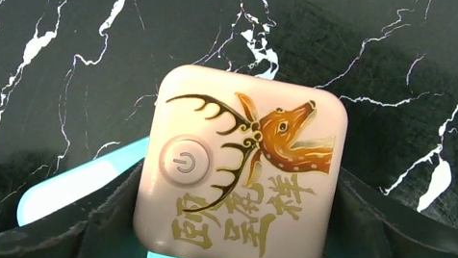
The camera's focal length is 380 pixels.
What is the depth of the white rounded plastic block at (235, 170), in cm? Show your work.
True size ≈ 5.5 cm
Opposite edges: (147, 153), (334, 191)
Size in pixels = sqrt((334 - 147)^2 + (191 - 153)^2) = 191 px
Distance = focal length * true size / size in pixels = 380 * 5.5 / 191 = 10.9 cm
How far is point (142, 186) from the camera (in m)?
0.11
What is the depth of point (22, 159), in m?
0.23
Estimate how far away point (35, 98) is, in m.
0.23
